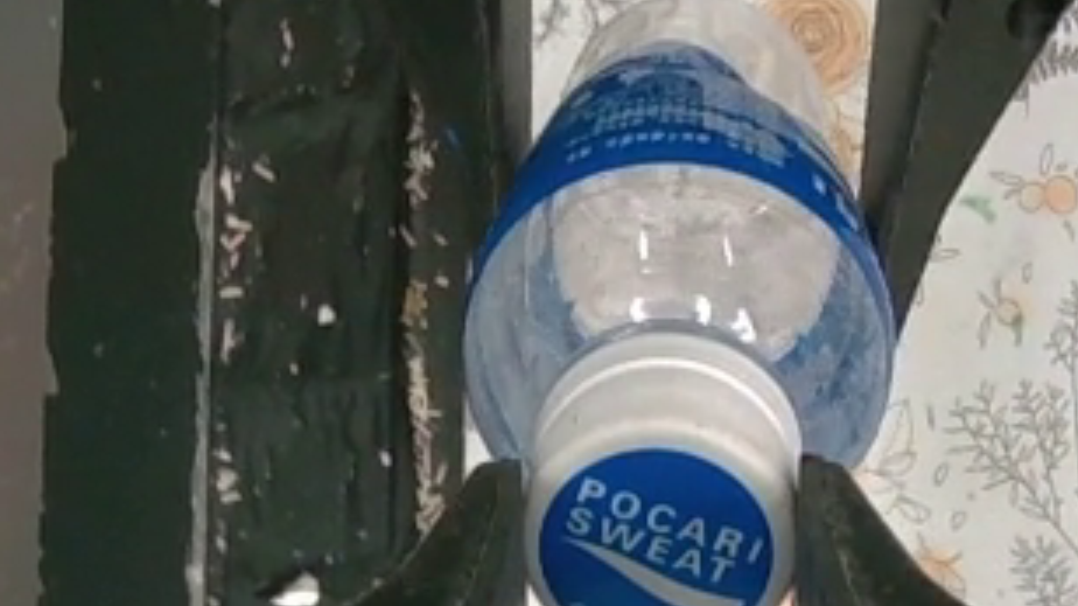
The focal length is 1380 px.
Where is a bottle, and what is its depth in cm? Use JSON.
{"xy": [677, 317], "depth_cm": 16.6}
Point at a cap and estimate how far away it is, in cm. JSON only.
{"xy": [663, 481], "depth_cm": 13.7}
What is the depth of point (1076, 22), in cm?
46.0
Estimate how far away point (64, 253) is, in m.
0.466
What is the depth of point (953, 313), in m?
0.451
